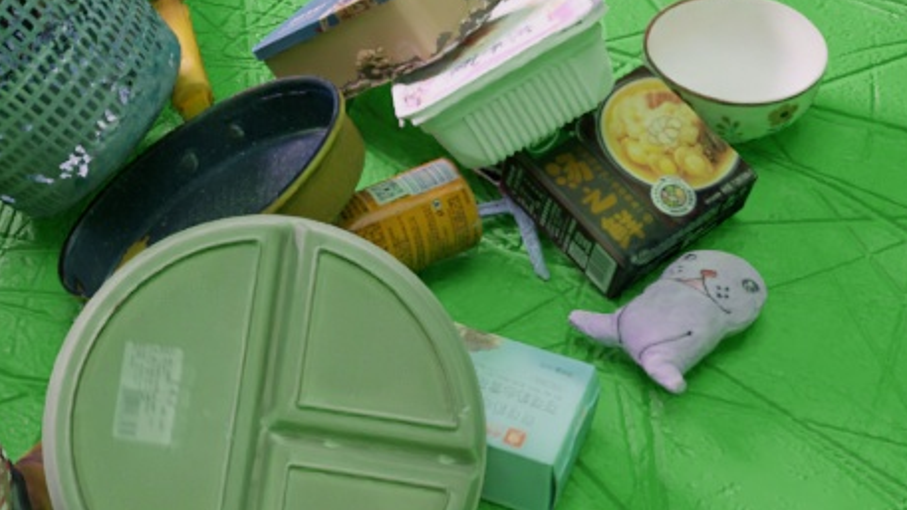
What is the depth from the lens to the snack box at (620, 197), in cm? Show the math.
Edge pixels: (543, 238), (704, 118)
Real size parallel to the image plane ≈ 12.2 cm
Apparent size = √((704 - 543)² + (238 - 118)²) = 201 px
Focal length ≈ 1820 px
Distance from the camera = focal length × real size / apparent size = 1820 × 12.2 / 201 = 110.5 cm
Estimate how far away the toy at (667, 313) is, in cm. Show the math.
Edge pixels: (633, 361), (742, 257)
Real size parallel to the image plane ≈ 8.6 cm
Apparent size = √((742 - 633)² + (361 - 257)²) = 151 px
Distance from the camera = focal length × real size / apparent size = 1820 × 8.6 / 151 = 103.7 cm
